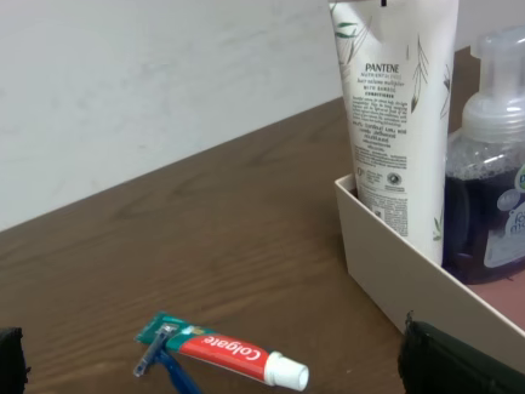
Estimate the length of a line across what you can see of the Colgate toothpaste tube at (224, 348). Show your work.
Physical span ≈ 2.0 cm
Edges: (219, 365), (229, 337)
Apparent span = √((229 − 219)² + (365 − 337)²) = 30 px
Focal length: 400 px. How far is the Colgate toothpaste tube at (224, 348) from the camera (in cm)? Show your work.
Distance = focal length × physical span / apparent span = 400 × 2.0 / 30 = 26.7 cm
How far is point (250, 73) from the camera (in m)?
0.601
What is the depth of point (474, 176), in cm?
23.4
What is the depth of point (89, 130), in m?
0.582
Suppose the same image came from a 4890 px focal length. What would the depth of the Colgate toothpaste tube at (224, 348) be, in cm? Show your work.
Distance = focal length × physical span / apparent span = 4890 × 2.0 / 30 = 326.0 cm
